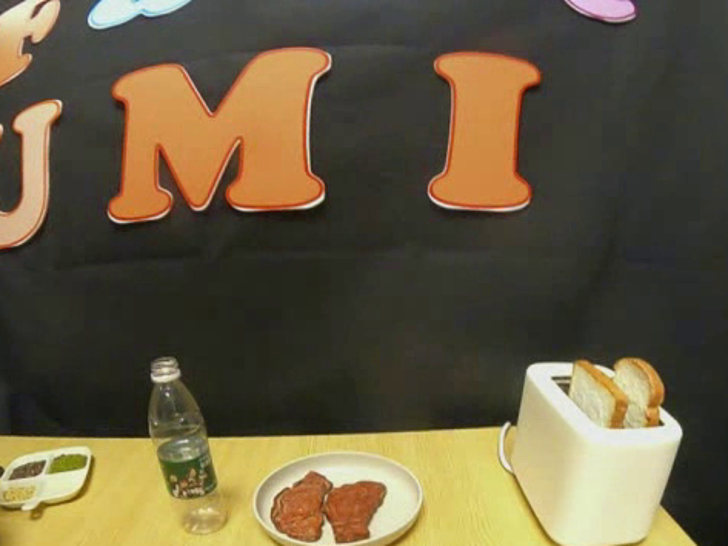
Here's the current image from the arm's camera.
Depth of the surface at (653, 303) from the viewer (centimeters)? Roughly 76.0 centimetres
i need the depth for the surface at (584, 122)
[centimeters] Roughly 73.8 centimetres
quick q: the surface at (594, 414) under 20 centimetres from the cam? No
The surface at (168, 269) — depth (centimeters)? Roughly 76.2 centimetres
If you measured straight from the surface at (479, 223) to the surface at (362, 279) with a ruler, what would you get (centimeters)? Roughly 20.5 centimetres
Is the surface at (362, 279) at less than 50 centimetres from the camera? No
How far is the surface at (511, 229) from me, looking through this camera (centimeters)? Roughly 75.9 centimetres
